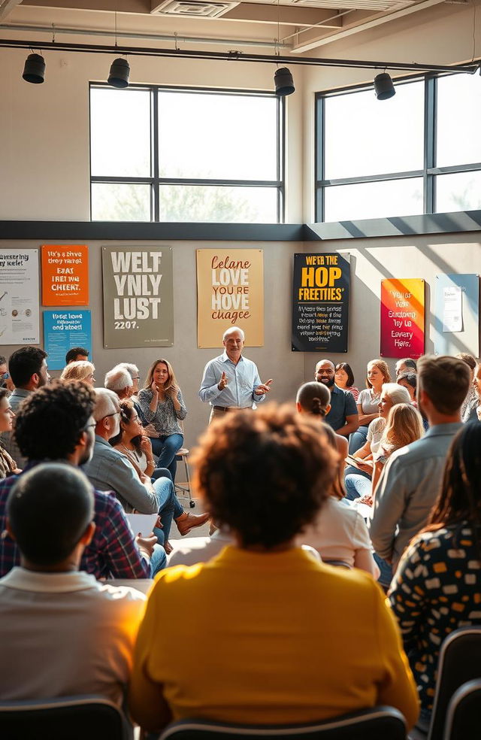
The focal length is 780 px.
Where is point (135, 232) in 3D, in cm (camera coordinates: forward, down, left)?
(826, -145, 111)

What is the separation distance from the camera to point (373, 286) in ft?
27.1

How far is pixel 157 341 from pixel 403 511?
5.89 meters

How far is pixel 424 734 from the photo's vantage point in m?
1.89

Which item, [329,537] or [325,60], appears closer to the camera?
[329,537]

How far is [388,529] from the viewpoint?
2.77m

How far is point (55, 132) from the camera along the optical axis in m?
7.98

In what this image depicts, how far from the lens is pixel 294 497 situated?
139cm

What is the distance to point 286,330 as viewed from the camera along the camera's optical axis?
350 inches

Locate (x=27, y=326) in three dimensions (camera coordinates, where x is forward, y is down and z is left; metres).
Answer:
(7.99, -0.45, 2.18)

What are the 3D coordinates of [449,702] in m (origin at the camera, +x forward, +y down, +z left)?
(1.72, 0.73, -0.46)

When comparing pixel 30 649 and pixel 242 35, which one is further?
pixel 242 35

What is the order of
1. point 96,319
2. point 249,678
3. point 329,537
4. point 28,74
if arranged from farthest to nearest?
point 96,319, point 28,74, point 329,537, point 249,678

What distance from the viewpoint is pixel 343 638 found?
1406 millimetres

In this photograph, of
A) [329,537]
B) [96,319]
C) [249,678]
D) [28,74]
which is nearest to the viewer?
[249,678]

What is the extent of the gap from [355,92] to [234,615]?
7.82 m

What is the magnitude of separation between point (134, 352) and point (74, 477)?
6.72 metres

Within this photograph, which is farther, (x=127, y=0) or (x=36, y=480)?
(x=127, y=0)

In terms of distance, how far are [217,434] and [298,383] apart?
750cm

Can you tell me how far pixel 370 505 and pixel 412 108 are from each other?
4.98 meters

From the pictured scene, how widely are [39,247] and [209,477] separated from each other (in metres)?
7.06

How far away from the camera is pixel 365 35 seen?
809 centimetres

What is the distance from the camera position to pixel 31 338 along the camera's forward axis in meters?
8.01
